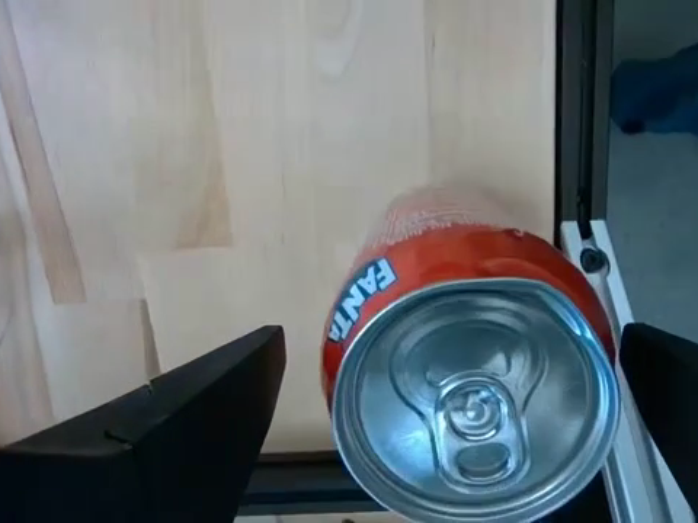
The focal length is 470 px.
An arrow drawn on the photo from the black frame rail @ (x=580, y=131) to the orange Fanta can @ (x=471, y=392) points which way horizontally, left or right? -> Left
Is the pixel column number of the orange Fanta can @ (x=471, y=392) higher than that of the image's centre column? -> Yes
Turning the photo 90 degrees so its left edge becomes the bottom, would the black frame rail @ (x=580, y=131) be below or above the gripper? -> Above
